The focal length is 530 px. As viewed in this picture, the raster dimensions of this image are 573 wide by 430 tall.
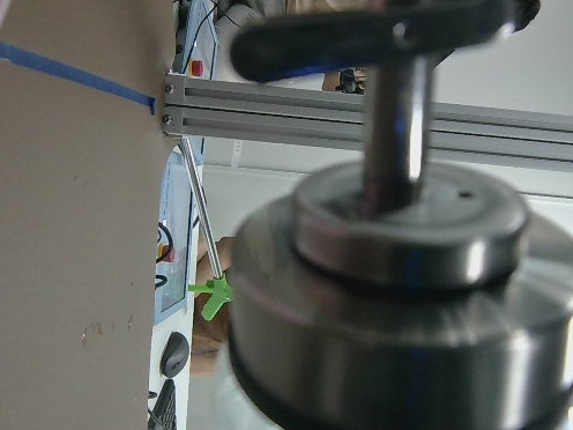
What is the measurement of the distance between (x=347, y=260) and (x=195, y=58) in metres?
0.911

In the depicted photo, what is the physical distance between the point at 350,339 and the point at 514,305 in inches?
1.95

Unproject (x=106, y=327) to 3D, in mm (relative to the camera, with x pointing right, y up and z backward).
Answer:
(-164, -103, -499)

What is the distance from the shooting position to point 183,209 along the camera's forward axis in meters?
1.032

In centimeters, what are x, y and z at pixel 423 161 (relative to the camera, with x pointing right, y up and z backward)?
(4.1, 1.6, -15.9)

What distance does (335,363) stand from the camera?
0.131m

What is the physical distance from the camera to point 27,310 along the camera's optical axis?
35.5 cm

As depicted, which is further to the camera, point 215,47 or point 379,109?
point 215,47

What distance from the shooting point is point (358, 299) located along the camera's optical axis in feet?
0.457

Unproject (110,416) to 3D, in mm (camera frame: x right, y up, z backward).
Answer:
(-171, -196, -528)

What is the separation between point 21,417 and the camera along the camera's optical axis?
361 mm

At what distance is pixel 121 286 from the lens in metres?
0.527

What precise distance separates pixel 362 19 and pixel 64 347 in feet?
1.226

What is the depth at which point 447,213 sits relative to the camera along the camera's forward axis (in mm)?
159

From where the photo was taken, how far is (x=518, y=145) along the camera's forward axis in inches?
22.15

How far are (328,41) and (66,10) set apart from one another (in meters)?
0.310

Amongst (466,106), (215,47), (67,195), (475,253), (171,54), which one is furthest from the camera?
(215,47)

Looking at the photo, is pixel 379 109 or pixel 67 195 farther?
pixel 67 195

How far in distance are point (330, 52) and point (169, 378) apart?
1.116 metres

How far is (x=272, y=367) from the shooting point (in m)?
0.144

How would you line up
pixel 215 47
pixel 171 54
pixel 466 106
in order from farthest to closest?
pixel 215 47, pixel 171 54, pixel 466 106

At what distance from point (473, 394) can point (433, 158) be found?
1.519 ft

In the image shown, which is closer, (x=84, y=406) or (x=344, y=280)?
(x=344, y=280)
